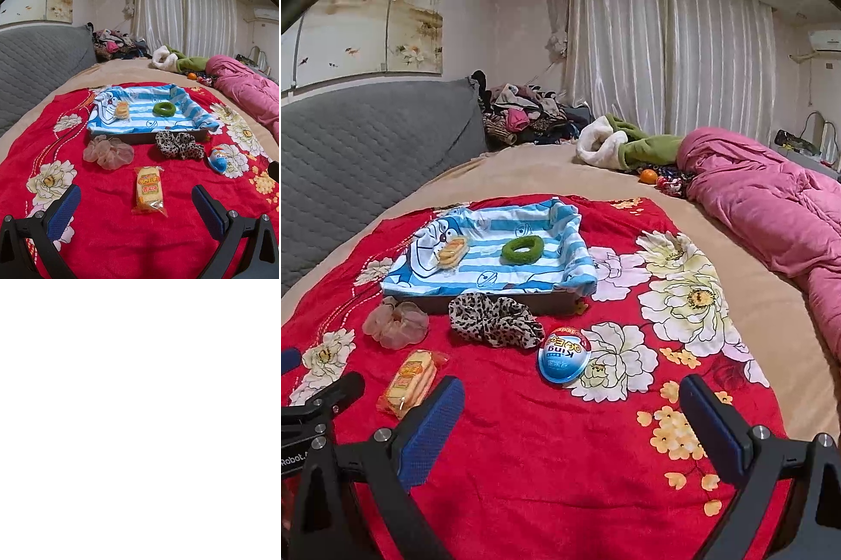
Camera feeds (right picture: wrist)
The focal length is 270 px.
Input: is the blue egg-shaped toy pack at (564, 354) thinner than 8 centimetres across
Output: Yes
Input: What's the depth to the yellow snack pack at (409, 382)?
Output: Roughly 22.5 centimetres from the viewpoint.
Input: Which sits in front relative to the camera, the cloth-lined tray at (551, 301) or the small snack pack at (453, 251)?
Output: Going with the cloth-lined tray.
